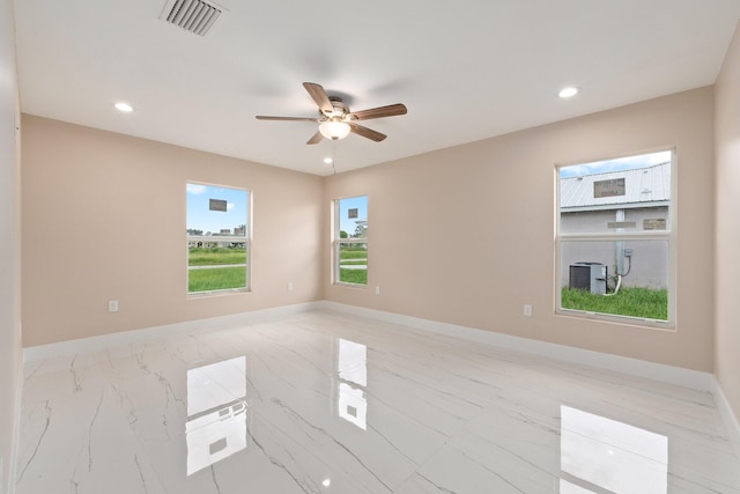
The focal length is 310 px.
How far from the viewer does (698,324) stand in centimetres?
270

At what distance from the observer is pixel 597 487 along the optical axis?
1604 millimetres

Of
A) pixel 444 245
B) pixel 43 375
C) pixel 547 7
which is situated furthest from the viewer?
pixel 444 245

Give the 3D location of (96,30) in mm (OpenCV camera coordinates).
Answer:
(-1757, -1389, 2006)

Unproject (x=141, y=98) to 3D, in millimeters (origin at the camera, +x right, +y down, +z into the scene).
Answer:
(-2127, -1379, 2908)

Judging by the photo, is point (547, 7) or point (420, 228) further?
point (420, 228)

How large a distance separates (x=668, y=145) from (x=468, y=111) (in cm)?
180

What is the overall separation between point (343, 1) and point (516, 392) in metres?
3.09

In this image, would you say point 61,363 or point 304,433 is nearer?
point 304,433

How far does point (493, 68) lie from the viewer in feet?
7.94

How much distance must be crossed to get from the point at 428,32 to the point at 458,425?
264 cm

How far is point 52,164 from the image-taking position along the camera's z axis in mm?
3410

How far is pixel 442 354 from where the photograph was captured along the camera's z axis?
356cm

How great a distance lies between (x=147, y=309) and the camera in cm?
402

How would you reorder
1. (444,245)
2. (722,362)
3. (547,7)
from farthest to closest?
(444,245), (722,362), (547,7)

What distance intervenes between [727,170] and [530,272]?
1768mm

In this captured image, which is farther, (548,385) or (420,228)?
(420,228)

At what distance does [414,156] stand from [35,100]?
4.24 metres

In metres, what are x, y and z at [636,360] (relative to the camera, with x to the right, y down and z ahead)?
(2.53, 1.08, 2.96)

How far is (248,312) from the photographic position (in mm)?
5004

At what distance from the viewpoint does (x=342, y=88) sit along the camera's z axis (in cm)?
271

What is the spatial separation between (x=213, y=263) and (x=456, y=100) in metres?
4.04

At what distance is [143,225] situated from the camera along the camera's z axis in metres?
4.02
